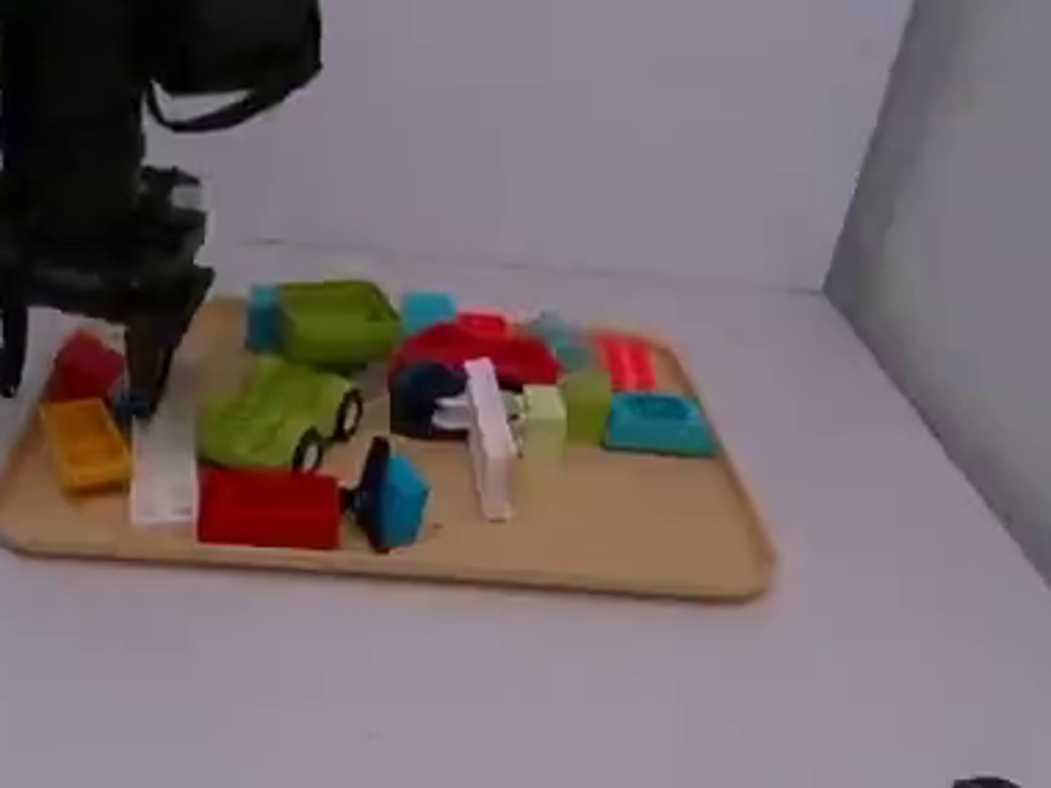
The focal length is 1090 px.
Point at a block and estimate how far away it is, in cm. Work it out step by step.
Pixel: (662, 424)
Endpoints: (609, 424), (706, 424)
Span in pixels = 706 − 609 = 97 px
Physical span ≈ 5.5 cm
Distance from the camera = focal length × physical span ÷ span in pixels = 1090 × 5.5 ÷ 97 = 61.8 cm
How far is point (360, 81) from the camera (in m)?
0.766
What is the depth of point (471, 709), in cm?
43.8
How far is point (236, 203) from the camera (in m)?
0.814
